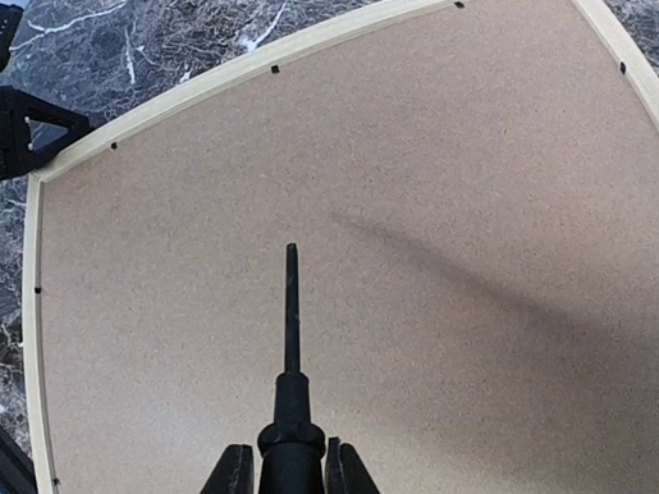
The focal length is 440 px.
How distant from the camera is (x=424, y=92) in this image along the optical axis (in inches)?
8.95

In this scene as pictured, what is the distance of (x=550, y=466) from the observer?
0.163m

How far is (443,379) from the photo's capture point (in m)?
0.188

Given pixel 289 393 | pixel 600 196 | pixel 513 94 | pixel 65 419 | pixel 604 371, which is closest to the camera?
pixel 289 393

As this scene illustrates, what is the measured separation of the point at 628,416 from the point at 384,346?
12.3cm

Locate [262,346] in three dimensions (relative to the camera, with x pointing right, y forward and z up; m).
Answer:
(-0.033, 0.216, -0.050)

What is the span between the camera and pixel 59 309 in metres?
0.262

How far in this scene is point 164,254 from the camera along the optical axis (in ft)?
0.811

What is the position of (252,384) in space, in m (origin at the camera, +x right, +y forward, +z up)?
(-0.038, 0.211, -0.070)

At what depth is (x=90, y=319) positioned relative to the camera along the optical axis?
9.91 inches

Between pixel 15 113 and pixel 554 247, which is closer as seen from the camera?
pixel 554 247

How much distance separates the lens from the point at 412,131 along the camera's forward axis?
0.734 feet

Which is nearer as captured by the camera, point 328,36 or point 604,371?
point 604,371

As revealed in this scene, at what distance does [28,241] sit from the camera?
29.4 cm

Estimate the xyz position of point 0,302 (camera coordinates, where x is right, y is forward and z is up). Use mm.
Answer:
(-292, 312, -52)

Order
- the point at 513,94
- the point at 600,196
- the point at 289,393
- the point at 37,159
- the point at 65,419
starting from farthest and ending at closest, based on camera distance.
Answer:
the point at 37,159
the point at 65,419
the point at 513,94
the point at 600,196
the point at 289,393

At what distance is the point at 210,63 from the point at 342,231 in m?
0.186

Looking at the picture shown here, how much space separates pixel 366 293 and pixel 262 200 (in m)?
0.078

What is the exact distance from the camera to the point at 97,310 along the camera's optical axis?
0.251 m

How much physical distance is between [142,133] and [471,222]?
0.224 meters

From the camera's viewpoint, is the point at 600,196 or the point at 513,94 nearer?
the point at 600,196

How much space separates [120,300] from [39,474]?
0.486 ft

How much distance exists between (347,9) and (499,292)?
0.726ft
